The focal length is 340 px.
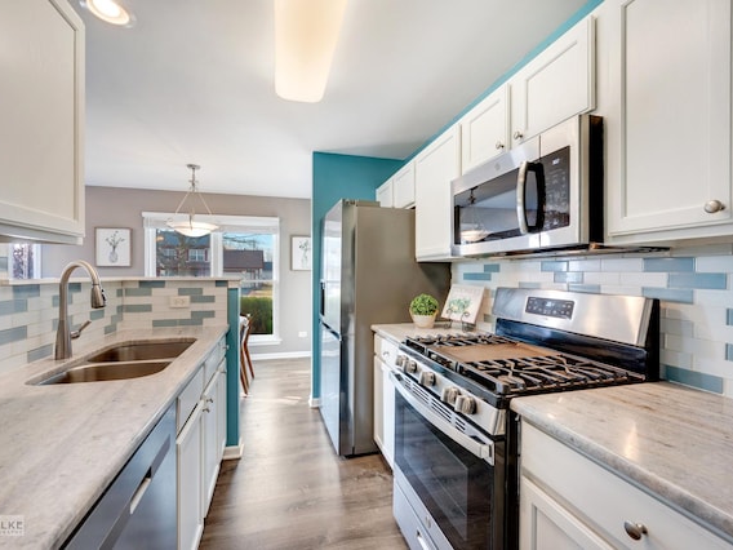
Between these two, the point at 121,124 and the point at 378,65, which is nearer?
the point at 378,65

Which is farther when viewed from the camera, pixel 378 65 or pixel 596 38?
pixel 378 65

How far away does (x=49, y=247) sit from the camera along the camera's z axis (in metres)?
4.34

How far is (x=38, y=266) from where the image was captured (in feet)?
14.5

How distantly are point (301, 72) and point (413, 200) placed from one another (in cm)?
114

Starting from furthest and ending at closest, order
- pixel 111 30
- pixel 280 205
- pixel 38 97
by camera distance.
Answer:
pixel 280 205, pixel 111 30, pixel 38 97

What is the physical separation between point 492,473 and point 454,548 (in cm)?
40

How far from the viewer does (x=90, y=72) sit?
1.95 m

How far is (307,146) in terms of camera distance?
10.1 ft

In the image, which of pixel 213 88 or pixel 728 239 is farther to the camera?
pixel 213 88

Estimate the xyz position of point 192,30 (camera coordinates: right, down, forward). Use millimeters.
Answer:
(-847, -1189, 1615)

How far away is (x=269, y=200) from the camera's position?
500 centimetres

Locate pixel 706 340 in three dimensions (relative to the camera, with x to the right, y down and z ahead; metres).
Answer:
(1.05, 0.20, 1.06)

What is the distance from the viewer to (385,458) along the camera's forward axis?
227 centimetres

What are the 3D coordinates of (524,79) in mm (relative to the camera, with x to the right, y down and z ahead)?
(649, -806, 1399)

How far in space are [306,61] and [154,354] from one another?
1.71 meters

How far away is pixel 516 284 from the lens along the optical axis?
189 cm

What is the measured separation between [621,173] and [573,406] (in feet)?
2.33

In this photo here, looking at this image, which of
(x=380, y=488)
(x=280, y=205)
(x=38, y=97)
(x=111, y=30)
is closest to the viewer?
(x=38, y=97)

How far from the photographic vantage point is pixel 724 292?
3.36 ft

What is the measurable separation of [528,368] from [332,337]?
1.61 m

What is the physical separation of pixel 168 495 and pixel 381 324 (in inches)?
59.2

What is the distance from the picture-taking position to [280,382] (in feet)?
12.7
